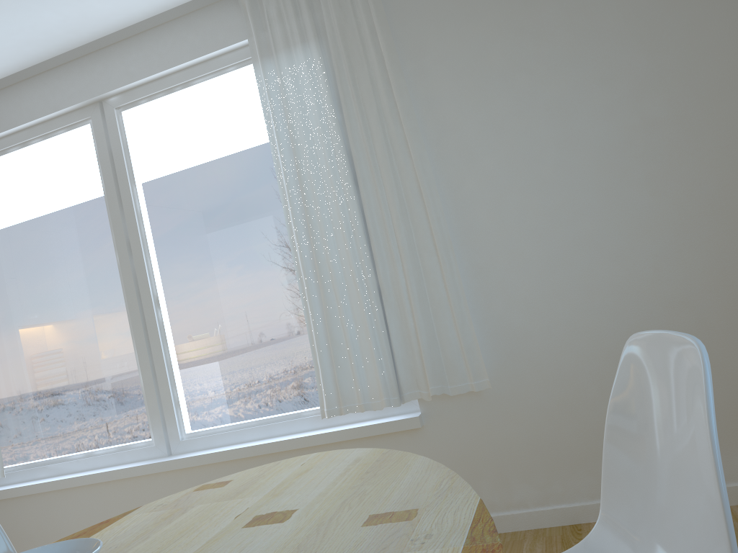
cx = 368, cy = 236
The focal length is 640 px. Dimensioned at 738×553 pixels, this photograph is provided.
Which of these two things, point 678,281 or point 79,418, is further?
point 79,418

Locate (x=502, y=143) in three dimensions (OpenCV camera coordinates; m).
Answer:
(0.58, -0.40, 2.75)

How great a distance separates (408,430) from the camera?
2.84 m

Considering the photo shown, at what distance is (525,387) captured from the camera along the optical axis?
2.70 metres

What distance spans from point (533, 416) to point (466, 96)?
1403 mm

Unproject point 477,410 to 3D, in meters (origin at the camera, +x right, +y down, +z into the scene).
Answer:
(0.47, 0.75, 2.75)

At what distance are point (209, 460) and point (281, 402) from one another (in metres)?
0.44

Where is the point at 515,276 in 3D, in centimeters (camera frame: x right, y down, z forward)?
(63, 17, 272)

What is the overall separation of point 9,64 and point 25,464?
218cm

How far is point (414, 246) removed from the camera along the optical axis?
278 centimetres

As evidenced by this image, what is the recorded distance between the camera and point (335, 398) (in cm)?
285

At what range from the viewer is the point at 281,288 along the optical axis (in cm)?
314

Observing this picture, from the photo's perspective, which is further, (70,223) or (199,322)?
(70,223)

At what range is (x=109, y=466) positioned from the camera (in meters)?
3.36

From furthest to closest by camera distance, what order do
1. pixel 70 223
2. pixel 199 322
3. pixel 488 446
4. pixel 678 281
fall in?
pixel 70 223, pixel 199 322, pixel 488 446, pixel 678 281

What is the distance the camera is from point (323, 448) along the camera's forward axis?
295cm

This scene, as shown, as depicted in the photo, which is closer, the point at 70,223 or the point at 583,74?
the point at 583,74

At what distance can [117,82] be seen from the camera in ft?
11.0

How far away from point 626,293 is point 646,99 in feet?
2.60

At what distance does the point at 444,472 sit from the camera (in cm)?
123

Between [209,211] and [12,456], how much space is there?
1850 millimetres

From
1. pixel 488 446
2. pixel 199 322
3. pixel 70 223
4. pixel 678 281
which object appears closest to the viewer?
pixel 678 281

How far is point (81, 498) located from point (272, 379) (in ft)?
4.08
